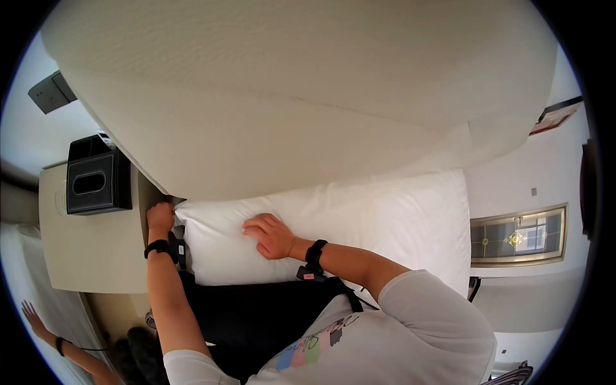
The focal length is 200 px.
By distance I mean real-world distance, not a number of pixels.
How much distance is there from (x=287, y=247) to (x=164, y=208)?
1.123 feet

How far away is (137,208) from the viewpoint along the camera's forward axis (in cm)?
36.9

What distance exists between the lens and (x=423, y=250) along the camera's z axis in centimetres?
68.7

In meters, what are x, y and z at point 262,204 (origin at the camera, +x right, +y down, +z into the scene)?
(-0.079, 0.034, 0.481)

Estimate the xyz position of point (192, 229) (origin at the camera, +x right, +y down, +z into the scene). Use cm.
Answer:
(-22.9, 8.7, 39.2)

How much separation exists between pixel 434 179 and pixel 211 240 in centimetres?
97.9

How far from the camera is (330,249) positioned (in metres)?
0.415

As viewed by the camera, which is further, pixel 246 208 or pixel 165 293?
pixel 246 208

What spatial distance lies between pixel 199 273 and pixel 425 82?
124.2 centimetres

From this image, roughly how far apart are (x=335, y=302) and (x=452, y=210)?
97.2cm

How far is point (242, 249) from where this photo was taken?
1.386ft

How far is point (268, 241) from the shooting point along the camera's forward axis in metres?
0.433

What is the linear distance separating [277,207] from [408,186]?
535 millimetres

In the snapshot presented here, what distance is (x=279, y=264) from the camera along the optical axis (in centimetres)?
47.5

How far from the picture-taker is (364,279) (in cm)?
33.3

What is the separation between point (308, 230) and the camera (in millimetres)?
512

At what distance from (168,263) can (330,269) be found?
0.350 metres

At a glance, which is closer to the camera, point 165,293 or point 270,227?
point 165,293

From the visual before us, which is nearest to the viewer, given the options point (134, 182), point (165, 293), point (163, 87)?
point (165, 293)

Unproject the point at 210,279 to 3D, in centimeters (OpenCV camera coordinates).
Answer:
(-20.0, 21.3, 40.4)

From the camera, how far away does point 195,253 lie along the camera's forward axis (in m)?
0.393

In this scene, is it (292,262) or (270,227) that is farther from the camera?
(292,262)

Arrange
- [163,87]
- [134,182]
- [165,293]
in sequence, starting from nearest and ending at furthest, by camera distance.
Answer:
[165,293] → [134,182] → [163,87]
